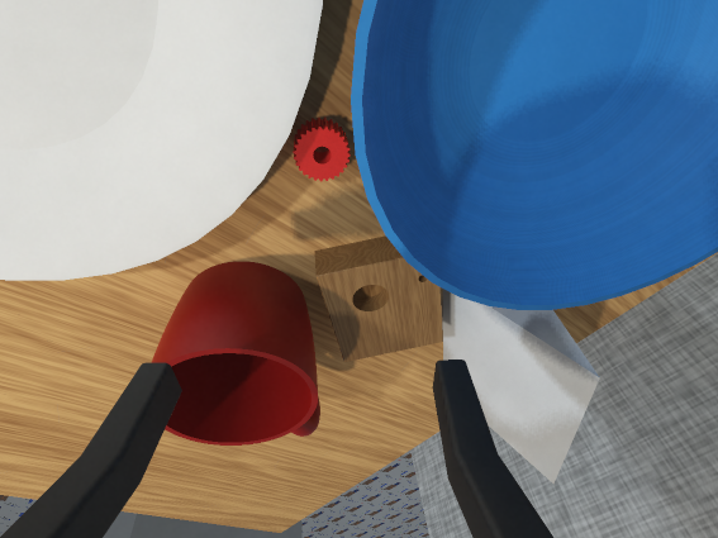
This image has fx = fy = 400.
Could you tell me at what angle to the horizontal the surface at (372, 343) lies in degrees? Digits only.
0
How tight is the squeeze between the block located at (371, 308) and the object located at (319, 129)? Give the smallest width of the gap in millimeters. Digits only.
42
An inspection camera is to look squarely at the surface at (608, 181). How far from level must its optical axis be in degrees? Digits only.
45
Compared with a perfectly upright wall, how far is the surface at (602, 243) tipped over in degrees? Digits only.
25
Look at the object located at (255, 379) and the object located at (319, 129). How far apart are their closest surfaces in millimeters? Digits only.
57
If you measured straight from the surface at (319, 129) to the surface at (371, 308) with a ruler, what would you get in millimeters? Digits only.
96
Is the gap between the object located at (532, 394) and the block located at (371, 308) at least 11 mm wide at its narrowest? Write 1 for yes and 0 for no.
0
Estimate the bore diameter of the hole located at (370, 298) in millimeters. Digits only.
19
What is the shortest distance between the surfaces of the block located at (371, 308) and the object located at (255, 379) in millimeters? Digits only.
11
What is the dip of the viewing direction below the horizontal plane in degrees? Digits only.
51
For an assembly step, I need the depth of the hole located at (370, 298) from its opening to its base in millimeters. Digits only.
11
